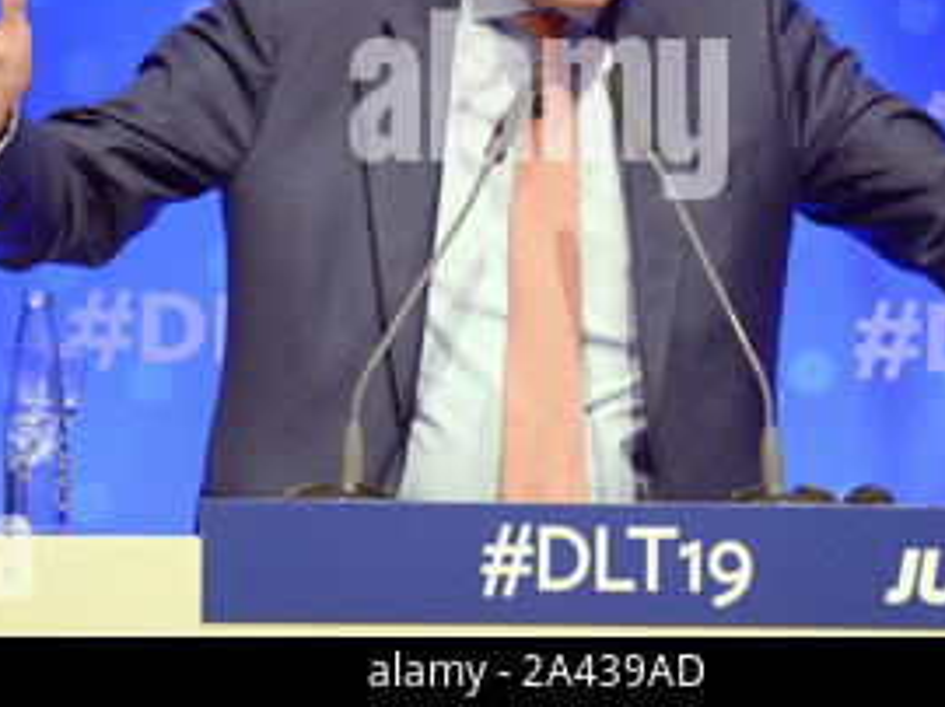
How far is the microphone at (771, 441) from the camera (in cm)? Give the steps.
Opposite edges: (619, 71), (780, 496)
True size across the line of sight ≈ 31.5 cm
Apparent size = sqrt((780 - 619)^2 + (496 - 71)^2) = 454 px
Focal length ≈ 11440 px
Distance from the camera = focal length * true size / apparent size = 11440 * 31.5 / 454 = 793.7 cm
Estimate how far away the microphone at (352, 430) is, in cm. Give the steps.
Opposite edges: (534, 87), (302, 497)
True size across the line of sight ≈ 32.6 cm
Apparent size = sqrt((534 - 302)^2 + (497 - 87)^2) = 471 px
Distance from the camera = focal length * true size / apparent size = 11440 * 32.6 / 471 = 791.8 cm
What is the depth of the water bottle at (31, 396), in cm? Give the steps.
Opposite edges: (34, 290), (34, 532)
True size across the line of sight ≈ 18.6 cm
Apparent size = 532 - 290 = 242 px
Distance from the camera = focal length * true size / apparent size = 11440 * 18.6 / 242 = 879.3 cm
